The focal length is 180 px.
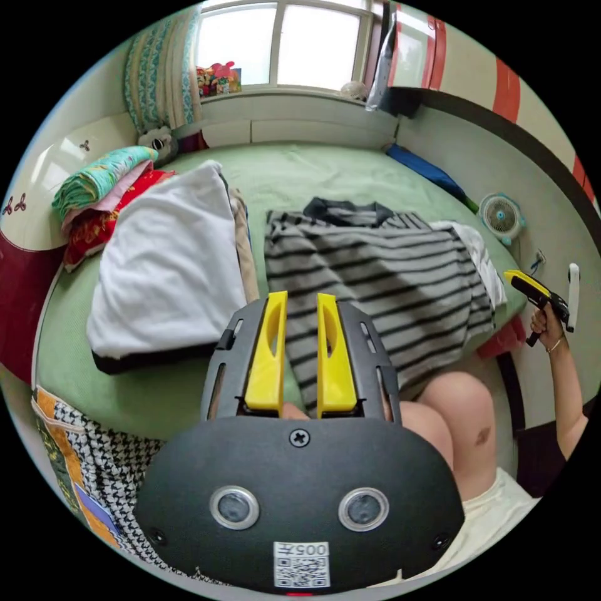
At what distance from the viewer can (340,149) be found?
3.603ft

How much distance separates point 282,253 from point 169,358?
0.29 metres

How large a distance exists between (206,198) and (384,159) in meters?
1.57

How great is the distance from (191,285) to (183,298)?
24 millimetres

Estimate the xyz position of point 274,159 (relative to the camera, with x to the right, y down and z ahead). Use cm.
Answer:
(-15.9, -83.3, 80.8)

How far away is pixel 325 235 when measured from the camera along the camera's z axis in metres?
0.36

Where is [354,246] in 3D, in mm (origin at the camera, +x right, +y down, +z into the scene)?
(111, -123, 356)

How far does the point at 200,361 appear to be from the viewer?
0.27 metres

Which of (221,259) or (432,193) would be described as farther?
(432,193)

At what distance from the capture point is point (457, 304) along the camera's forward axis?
1.040ft

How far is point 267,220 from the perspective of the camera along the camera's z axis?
1.480 ft

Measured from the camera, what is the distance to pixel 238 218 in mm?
349

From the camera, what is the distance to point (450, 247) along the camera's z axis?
1.391ft

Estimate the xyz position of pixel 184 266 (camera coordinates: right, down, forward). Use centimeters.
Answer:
(-18.4, -5.9, 23.6)

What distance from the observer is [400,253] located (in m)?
0.40

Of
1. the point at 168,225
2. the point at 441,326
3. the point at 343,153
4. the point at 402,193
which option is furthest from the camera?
the point at 343,153

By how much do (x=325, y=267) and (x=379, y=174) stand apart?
920 mm

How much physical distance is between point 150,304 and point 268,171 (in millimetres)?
800

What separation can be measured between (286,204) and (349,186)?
33.8 cm

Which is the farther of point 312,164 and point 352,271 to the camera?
point 312,164

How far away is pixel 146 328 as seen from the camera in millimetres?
186

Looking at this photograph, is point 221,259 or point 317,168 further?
point 317,168

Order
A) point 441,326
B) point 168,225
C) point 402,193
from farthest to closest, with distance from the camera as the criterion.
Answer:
point 402,193
point 441,326
point 168,225
